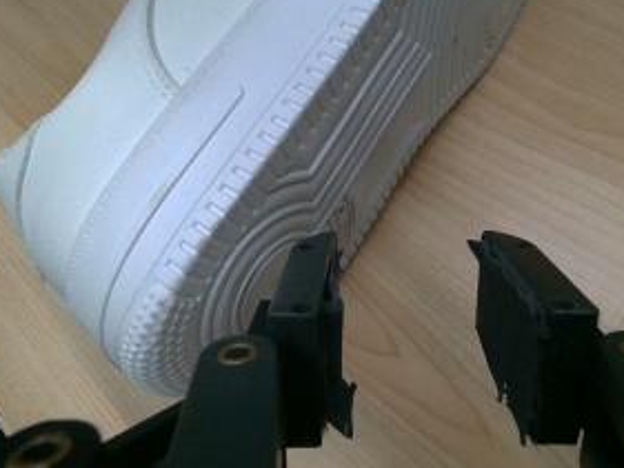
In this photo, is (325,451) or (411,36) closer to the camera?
(411,36)

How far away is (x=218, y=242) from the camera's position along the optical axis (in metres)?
0.117

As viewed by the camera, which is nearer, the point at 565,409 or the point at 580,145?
the point at 565,409

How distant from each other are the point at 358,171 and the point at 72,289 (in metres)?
0.087

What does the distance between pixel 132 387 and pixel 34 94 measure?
178 mm

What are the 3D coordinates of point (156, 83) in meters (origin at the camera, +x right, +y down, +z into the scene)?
(-0.041, -0.041, 0.135)

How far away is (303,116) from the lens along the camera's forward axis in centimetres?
12.0

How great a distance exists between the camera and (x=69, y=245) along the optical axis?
0.440 ft

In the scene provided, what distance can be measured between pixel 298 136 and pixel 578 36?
0.168 meters

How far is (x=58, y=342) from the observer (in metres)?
0.208

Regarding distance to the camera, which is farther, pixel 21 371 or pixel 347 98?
pixel 21 371

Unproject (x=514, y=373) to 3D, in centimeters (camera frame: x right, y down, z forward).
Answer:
(3.4, 2.4, 7.8)

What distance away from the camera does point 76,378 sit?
0.199 m

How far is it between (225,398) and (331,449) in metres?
0.117

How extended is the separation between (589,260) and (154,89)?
0.157 metres

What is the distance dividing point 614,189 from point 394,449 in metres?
0.130

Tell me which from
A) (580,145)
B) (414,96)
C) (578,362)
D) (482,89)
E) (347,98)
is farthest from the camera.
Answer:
(482,89)

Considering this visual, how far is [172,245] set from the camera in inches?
4.61

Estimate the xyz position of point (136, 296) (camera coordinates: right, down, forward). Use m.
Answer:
(-0.041, 0.015, 0.119)

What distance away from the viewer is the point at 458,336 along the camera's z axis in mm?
169

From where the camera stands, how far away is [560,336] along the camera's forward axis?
0.220 ft

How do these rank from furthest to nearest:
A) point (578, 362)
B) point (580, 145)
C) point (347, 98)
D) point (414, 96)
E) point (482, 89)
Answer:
point (482, 89)
point (580, 145)
point (414, 96)
point (347, 98)
point (578, 362)

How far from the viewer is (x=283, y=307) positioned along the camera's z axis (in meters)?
0.075
